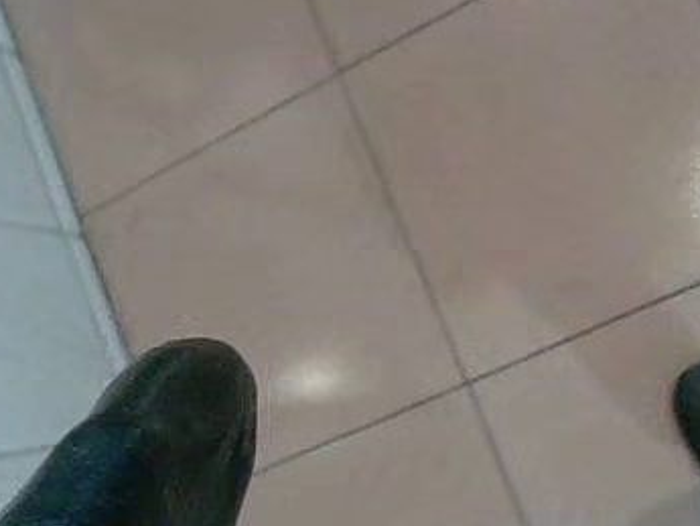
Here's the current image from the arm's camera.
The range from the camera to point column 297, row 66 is 77.2 centimeters.
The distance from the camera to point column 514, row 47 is 68.8 centimeters.
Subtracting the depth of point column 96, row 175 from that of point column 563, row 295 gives -19.5 centimeters.
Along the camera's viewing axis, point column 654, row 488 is 60.5 centimeters out.
